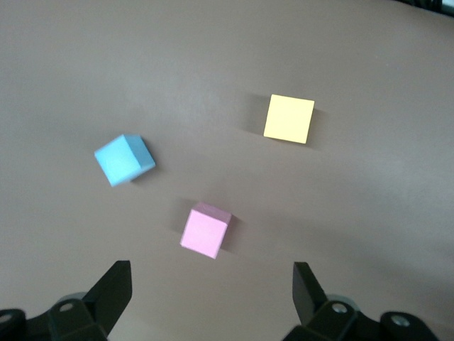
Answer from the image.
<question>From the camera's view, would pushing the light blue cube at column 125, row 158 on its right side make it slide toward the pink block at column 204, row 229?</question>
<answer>no</answer>
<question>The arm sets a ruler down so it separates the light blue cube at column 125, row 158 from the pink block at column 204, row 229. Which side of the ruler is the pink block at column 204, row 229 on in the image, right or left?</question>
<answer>right</answer>
